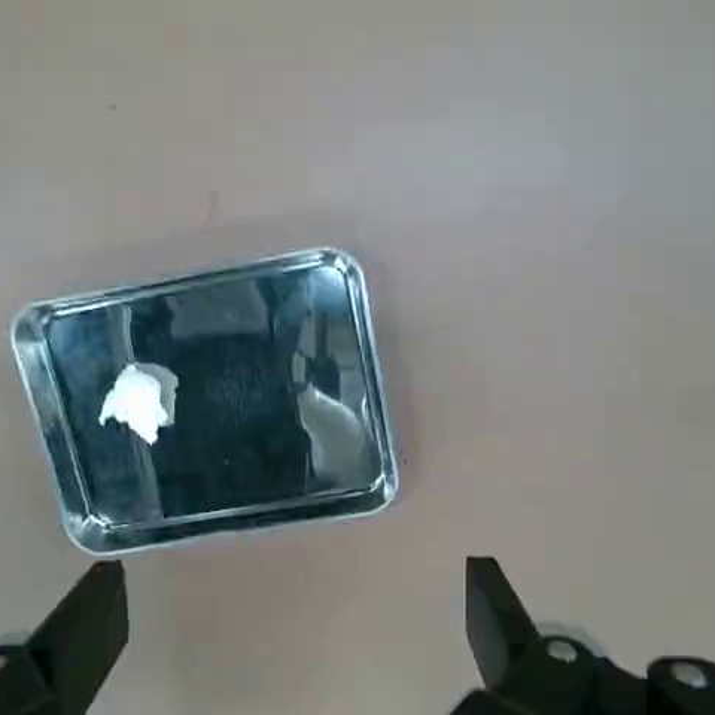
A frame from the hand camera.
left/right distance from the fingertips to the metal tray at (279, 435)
0.033 metres to the left
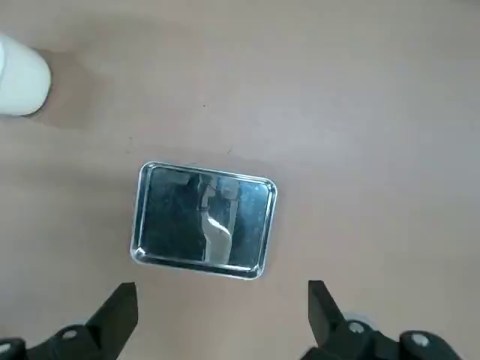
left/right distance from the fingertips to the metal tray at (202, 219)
0.068 metres to the left
